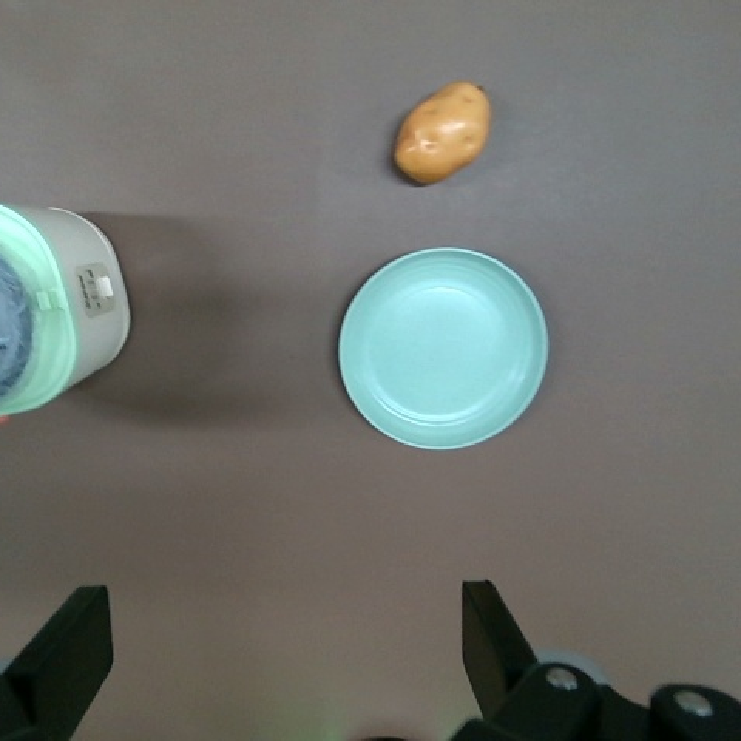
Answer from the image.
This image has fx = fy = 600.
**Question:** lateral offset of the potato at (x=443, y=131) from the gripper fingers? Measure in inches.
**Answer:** 4.1 in to the right, roughly.

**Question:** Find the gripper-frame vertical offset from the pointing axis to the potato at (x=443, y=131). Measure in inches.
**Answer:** Shift 8.2 in up.

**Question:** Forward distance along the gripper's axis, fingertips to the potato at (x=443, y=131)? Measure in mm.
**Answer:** Roughly 375 mm ahead of the tips.

